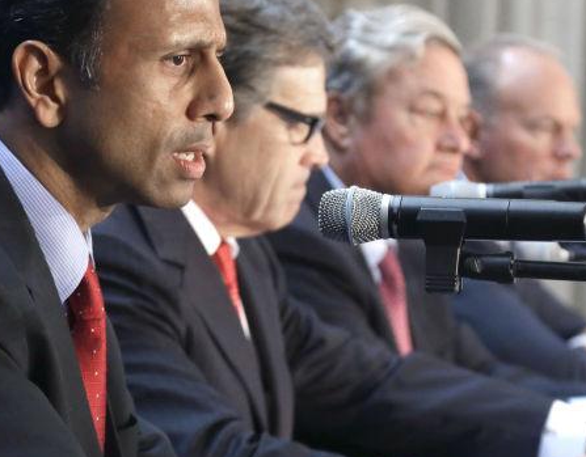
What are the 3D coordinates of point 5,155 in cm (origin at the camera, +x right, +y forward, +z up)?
(-33, 370, 8)

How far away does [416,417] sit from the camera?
244 inches

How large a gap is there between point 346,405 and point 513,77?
11.4 ft

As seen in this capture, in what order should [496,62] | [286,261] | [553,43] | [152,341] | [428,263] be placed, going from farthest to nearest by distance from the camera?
[553,43] → [496,62] → [286,261] → [152,341] → [428,263]

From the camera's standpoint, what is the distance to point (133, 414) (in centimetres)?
404

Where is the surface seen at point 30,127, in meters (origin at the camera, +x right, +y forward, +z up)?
(-0.30, 3.71, 0.12)

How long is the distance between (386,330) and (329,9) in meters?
3.85

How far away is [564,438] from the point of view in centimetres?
575

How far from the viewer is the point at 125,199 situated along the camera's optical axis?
12.5ft

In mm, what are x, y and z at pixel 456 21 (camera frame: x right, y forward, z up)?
(586, 11537, 741)

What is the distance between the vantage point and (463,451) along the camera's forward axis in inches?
240

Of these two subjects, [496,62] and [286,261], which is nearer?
[286,261]

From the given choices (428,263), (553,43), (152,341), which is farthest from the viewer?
(553,43)

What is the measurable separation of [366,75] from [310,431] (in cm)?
149

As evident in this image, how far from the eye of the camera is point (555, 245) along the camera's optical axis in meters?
5.58

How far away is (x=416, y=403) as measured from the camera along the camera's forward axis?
623 centimetres

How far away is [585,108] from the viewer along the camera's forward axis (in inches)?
454

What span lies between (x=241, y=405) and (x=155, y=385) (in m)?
0.49

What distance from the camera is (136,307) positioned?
16.0 ft

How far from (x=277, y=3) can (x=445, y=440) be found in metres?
1.00

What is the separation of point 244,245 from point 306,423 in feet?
1.81

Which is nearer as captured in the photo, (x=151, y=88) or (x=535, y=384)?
(x=151, y=88)

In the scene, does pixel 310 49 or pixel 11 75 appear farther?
pixel 310 49
